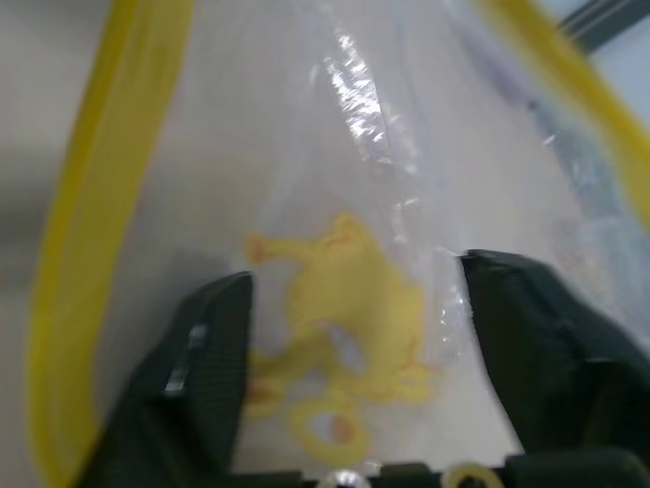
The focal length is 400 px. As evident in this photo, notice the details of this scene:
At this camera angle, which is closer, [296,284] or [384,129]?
[296,284]

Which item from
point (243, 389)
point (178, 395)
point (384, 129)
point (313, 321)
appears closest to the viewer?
point (178, 395)

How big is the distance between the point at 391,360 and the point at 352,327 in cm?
1.8

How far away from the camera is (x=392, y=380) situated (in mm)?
127

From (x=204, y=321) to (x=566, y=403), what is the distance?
63mm

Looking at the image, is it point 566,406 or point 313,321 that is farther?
point 313,321

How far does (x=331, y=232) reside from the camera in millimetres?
135

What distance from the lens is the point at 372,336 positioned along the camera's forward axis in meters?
0.13

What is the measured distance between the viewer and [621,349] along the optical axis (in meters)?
0.06

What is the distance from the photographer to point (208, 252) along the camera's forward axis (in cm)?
11.1

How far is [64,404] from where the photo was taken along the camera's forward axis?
0.313 ft

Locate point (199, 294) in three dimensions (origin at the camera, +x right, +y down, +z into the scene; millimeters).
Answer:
(-24, 11, 80)

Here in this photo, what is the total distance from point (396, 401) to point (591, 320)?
0.238 ft

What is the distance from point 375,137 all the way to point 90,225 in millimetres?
111

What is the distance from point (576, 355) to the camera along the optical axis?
62mm

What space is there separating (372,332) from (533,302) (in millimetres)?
65

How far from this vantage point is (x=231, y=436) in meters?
0.08

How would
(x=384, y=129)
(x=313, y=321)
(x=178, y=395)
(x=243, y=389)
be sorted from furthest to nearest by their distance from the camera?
(x=384, y=129)
(x=313, y=321)
(x=243, y=389)
(x=178, y=395)

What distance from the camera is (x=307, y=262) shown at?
0.12 metres

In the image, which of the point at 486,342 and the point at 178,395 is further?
the point at 486,342

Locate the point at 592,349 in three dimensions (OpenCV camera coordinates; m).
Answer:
(0.043, 0.017, 0.061)

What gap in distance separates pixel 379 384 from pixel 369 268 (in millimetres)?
38

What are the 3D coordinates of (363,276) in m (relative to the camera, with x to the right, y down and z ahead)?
(0.015, 0.012, 0.135)
